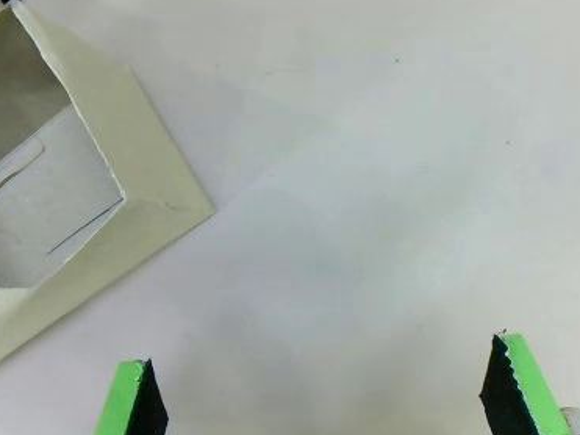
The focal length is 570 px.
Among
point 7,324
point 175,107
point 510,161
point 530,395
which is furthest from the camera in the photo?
point 175,107

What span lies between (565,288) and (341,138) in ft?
0.385

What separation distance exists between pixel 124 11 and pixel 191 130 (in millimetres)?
73

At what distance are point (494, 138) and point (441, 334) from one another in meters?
0.087

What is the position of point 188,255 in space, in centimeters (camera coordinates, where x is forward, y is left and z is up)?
(24.7, 4.5, -1.7)

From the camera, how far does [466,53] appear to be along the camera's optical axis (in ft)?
0.775

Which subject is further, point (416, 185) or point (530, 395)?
point (416, 185)

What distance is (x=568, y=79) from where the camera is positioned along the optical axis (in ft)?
0.752

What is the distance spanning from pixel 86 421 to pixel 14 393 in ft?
0.142

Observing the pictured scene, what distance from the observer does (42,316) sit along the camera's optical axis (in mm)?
230

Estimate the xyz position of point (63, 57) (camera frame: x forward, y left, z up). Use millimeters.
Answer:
(172, 74, 53)

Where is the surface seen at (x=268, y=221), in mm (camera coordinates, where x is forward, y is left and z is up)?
(243, 9, -2)

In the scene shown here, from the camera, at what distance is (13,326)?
0.709 feet

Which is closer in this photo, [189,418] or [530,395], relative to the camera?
[530,395]

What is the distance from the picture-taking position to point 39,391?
0.831ft

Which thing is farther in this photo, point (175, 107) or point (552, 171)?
point (175, 107)

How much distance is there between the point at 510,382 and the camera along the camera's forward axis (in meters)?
0.115

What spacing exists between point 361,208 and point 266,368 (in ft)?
0.262

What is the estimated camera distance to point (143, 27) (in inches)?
10.14

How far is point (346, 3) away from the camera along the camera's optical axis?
0.245 m

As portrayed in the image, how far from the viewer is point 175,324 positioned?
9.68 inches

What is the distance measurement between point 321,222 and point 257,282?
0.123ft

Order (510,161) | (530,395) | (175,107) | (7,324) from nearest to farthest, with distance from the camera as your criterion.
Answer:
(530,395) → (7,324) → (510,161) → (175,107)
